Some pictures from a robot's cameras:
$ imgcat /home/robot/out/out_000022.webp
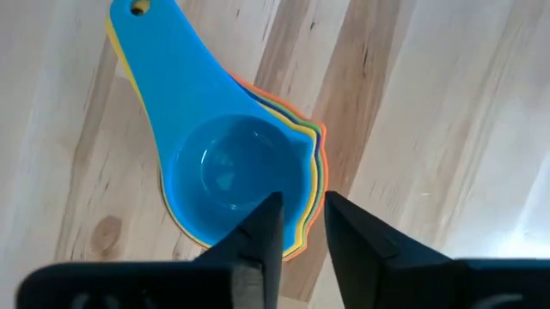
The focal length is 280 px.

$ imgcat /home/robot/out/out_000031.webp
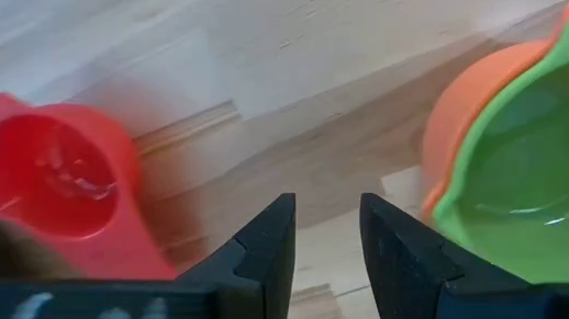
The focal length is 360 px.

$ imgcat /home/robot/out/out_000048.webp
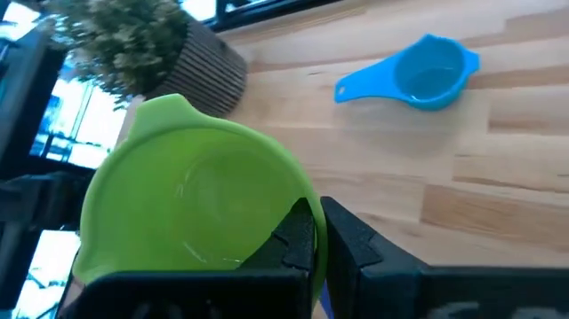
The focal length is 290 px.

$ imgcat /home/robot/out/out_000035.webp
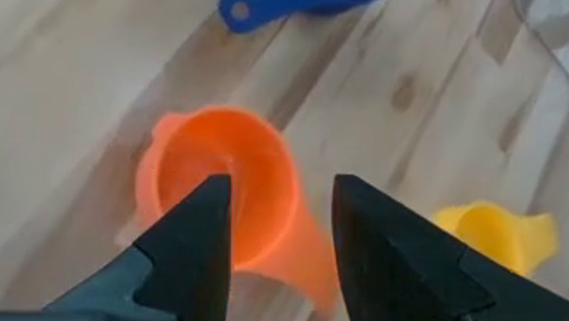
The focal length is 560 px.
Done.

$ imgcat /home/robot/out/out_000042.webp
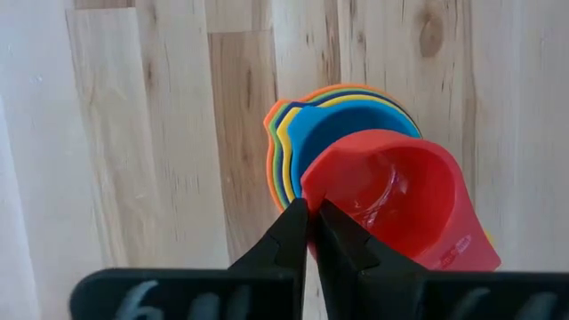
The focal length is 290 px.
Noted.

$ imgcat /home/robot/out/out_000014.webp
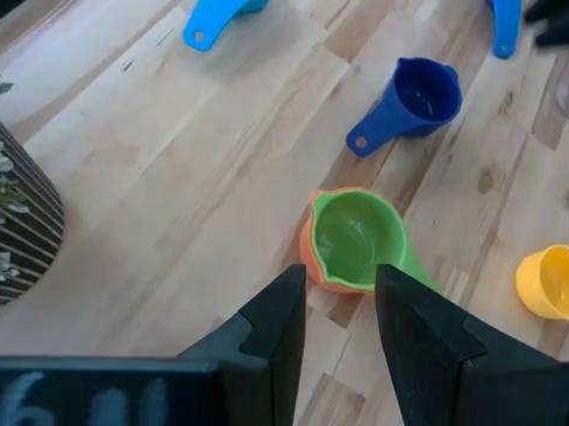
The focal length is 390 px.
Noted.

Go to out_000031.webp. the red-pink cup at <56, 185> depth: 168 millimetres
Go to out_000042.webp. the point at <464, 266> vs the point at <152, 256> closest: the point at <464, 266>
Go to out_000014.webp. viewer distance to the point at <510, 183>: 421 millimetres
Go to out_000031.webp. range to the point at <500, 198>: 144 millimetres
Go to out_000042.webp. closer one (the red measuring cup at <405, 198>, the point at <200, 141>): the red measuring cup at <405, 198>
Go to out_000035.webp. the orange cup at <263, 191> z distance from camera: 329 millimetres
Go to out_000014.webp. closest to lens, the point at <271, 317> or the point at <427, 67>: the point at <271, 317>
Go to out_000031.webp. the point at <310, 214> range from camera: 170 millimetres
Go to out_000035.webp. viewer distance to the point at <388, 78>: 439 millimetres
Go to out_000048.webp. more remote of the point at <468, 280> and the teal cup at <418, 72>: the teal cup at <418, 72>
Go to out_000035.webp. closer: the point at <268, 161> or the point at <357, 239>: the point at <357, 239>
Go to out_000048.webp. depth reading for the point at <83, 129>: 804 millimetres
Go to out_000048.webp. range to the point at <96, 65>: 322 millimetres
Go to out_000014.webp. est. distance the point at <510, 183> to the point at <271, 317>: 438 millimetres
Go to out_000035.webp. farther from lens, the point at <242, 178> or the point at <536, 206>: the point at <536, 206>
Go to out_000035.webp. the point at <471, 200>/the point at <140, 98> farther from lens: the point at <471, 200>
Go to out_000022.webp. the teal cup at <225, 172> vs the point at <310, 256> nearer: the teal cup at <225, 172>
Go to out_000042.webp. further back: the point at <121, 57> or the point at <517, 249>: the point at <517, 249>
